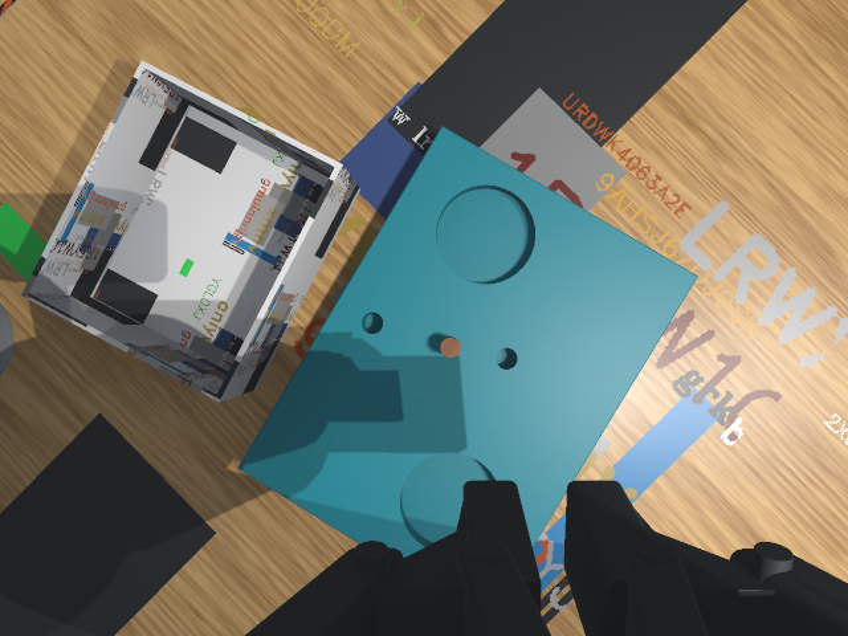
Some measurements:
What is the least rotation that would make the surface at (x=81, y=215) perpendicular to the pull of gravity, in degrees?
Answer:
90
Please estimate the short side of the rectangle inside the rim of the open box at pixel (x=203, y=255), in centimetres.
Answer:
8
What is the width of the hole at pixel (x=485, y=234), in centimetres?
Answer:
4
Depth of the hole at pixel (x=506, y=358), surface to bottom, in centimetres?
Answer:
1
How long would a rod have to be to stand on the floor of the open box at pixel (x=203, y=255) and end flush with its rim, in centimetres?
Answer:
4
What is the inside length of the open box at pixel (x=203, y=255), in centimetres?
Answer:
9
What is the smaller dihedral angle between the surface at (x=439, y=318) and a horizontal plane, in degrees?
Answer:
0
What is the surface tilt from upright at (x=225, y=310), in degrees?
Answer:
90
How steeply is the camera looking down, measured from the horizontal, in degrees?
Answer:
87
